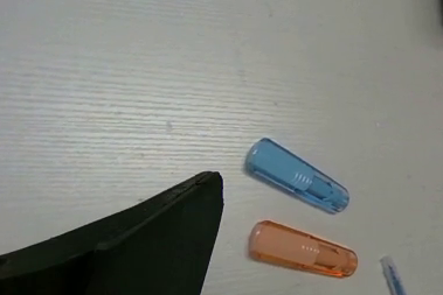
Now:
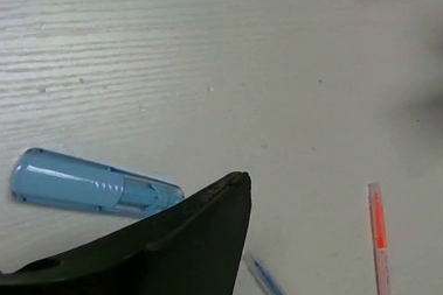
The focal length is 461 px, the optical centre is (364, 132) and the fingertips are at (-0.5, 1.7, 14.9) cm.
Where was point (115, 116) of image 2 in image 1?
[314, 130]
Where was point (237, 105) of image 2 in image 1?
[393, 141]
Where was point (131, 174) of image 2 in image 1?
[320, 172]
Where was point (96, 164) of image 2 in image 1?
[300, 160]
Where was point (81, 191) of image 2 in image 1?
[287, 176]
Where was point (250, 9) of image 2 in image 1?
[412, 73]
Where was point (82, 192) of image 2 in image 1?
[287, 177]
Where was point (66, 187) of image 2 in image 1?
[278, 170]
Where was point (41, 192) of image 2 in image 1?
[264, 169]
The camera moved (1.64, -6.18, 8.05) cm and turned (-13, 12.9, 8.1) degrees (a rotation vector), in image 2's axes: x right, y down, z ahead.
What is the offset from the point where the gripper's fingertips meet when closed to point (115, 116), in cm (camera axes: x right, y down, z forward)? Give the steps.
Match in image 1: (314, 130)
Lens distortion: small
Corrected for the turn = (314, 130) rotated by (13, -12.9, -8.1) degrees = (194, 36)
Disparity in y = 36 - 116 = -80 px
Pixels from centre = 36 - 132 = -96 px
Depth = (focal length · move down - pixels from centre · move ahead) / disparity = (461 · (-6.18) - (-96) · 8.05) / (-80) = (-2848.98 - (-772.8)) / (-80) = -2076.18 / (-80) = 26.0 cm
Right of the camera ≈ -14.2 cm
Down from the camera ≈ -0.9 cm
From the fingertips = (right, down, depth) - fingertips = (-14.2, -0.9, 26.0) - (-0.5, 1.7, 14.9) = (-13.7, -2.6, 11.1) cm
Between the fingers? no
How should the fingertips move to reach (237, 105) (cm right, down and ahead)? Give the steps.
Match in image 1: (393, 141)
Lens distortion: small
Corrected for the turn = (393, 141) rotated by (13, -12.9, -8.1) degrees = (281, 38)
Disparity in y = 38 - 105 = -67 px
Pixels from centre = 38 - 132 = -94 px
Depth = (focal length · move down - pixels from centre · move ahead) / disparity = (461 · (-6.18) - (-94) · 8.05) / (-67) = (-2848.98 - (-756.7)) / (-67) = -2092.28 / (-67) = 31.2 cm
Right of the camera = (x - centre x) · depth / focal length = (237 - 364) · 31.2 / 461 = -8.6 cm
Down from the camera = (y - centre y) · depth / focal length = (105 - 132) · 31.2 / 461 = -1.8 cm
From the fingertips = (right, down, depth) - fingertips = (-8.6, -1.8, 31.2) - (-0.5, 1.7, 14.9) = (-8.1, -3.5, 16.3) cm
Between the fingers? no
